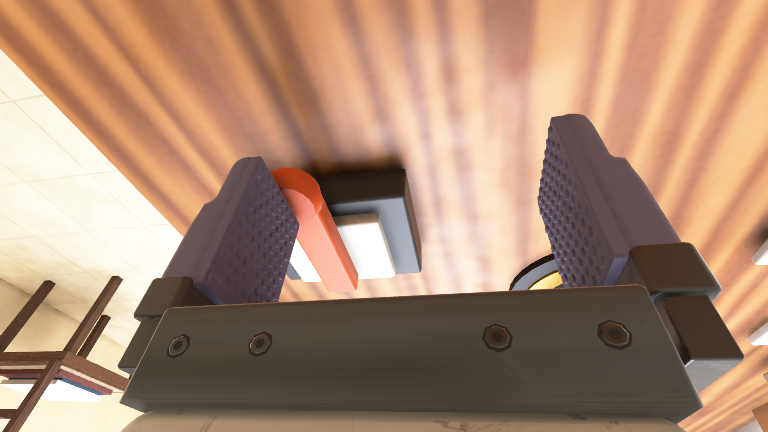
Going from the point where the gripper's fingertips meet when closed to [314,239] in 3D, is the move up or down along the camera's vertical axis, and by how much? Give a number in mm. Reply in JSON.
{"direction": "down", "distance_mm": 25}

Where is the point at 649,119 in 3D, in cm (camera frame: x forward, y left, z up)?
(16.1, -11.9, 4.3)

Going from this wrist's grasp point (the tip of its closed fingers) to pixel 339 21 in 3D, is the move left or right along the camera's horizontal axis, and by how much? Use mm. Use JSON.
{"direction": "left", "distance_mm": 24}

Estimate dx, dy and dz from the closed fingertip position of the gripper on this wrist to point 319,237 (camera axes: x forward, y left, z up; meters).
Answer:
(0.042, 0.038, -0.024)

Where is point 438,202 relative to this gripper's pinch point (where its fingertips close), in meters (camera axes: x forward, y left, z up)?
(0.079, -0.025, -0.005)

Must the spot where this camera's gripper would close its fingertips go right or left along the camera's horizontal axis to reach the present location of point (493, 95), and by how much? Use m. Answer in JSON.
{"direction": "right", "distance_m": 0.041}

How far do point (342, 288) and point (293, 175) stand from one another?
87mm

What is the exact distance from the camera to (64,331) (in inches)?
100.73

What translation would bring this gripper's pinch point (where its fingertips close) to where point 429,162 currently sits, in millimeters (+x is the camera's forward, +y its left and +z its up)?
(57, -17, 15)

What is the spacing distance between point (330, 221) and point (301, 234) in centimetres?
1.5

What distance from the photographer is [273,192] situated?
0.434 ft

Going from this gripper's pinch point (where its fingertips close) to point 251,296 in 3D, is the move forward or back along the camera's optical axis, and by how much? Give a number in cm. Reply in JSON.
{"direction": "back", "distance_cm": 1.9}

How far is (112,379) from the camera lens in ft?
6.62

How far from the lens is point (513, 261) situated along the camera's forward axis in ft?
0.81

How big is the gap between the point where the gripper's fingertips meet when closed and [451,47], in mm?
59

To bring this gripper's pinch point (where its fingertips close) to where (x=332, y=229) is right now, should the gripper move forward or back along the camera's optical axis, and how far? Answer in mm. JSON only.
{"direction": "forward", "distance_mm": 45}

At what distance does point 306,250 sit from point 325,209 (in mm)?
27

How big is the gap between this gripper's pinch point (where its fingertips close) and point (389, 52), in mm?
56

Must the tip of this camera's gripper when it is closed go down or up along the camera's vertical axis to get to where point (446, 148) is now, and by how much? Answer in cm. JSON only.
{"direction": "up", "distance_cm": 2.1}

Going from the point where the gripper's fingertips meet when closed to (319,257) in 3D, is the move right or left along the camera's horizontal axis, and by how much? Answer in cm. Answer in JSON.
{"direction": "left", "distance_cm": 4.1}
